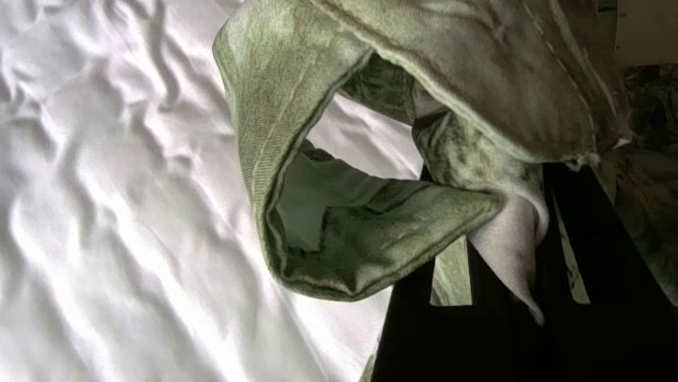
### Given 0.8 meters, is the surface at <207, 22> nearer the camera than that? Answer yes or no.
yes

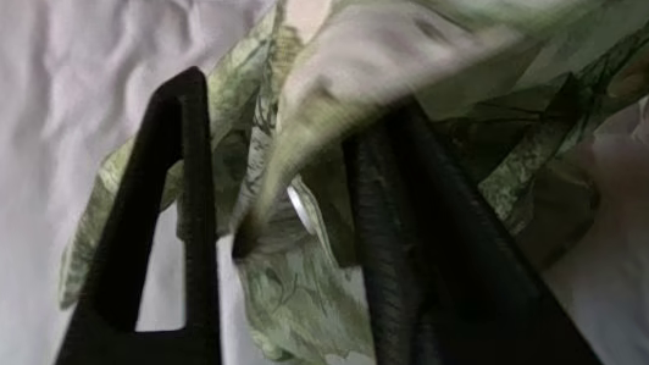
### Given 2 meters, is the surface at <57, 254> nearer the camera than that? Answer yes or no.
yes

